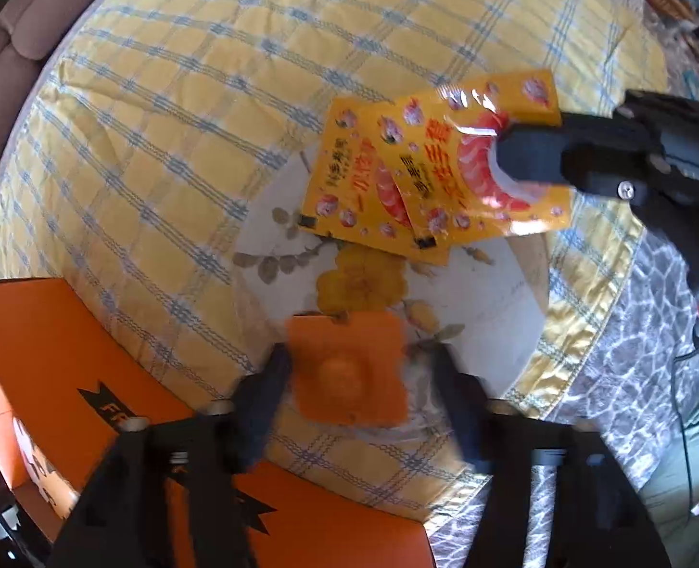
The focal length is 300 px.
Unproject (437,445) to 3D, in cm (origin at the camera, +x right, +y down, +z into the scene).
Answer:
(4.1, 7.7, 12.1)

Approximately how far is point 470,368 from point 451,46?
14.1cm

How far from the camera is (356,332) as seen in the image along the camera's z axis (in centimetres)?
10.9

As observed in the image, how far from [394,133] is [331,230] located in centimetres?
4.5

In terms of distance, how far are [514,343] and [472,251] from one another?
0.138 ft

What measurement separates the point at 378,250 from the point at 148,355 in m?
0.141

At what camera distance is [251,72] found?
11.2 centimetres

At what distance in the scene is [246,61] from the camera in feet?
0.368

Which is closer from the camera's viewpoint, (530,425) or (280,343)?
(530,425)

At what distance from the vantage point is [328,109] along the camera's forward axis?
108 millimetres

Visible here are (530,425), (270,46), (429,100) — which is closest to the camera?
(530,425)

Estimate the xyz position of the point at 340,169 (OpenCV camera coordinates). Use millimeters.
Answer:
(-4, -44, 110)

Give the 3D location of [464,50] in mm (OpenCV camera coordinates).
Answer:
(50, -103, 94)

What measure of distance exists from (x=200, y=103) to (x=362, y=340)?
0.460ft

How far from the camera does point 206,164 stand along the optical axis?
0.395ft

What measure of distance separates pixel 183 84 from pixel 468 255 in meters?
0.173

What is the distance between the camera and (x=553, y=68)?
0.281 ft

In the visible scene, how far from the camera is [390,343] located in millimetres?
107

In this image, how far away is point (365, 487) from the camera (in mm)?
127

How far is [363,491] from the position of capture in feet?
0.418

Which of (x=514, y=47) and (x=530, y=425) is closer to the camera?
(x=530, y=425)

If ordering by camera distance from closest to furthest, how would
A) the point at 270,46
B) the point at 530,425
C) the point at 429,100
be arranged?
the point at 530,425 → the point at 429,100 → the point at 270,46
